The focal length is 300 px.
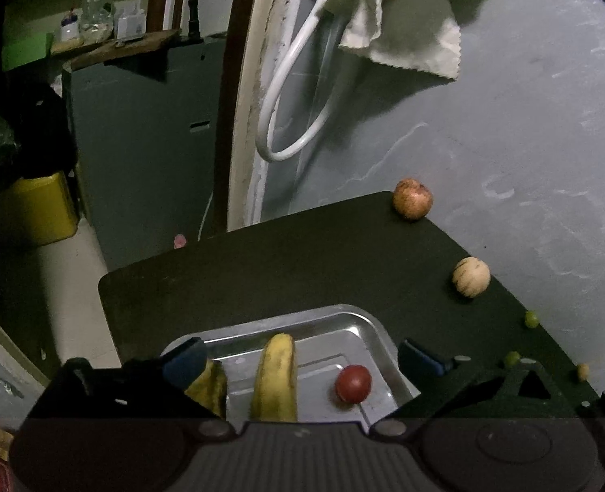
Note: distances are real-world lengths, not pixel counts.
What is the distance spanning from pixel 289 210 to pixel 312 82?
34.2 centimetres

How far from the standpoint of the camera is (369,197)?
476 millimetres

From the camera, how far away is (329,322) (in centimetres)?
26.7

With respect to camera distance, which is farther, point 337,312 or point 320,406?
point 337,312

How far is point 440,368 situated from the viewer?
0.328 ft

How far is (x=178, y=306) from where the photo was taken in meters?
0.256

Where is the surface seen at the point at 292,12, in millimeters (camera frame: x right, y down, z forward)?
(-19, -428, 428)

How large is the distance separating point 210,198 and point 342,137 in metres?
0.682

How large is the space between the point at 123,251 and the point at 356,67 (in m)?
0.960

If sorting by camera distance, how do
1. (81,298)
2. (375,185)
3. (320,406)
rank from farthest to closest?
(81,298)
(375,185)
(320,406)

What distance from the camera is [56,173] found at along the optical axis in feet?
3.142

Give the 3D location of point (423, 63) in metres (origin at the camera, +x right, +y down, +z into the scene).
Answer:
(0.176, -0.272, 0.358)

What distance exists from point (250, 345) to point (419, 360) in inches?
6.25

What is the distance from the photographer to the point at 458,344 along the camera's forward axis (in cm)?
29.1

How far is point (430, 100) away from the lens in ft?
1.324

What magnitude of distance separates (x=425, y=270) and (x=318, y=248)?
146mm

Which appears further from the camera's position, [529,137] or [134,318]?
[529,137]

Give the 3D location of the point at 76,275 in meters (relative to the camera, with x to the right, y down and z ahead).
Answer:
(-0.991, 0.110, 1.045)

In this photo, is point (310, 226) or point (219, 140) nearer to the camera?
point (310, 226)

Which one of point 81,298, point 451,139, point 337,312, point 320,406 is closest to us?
point 320,406

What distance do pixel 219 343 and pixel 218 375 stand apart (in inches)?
1.46

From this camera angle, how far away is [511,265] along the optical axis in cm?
37.6

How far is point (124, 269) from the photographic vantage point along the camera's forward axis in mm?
270
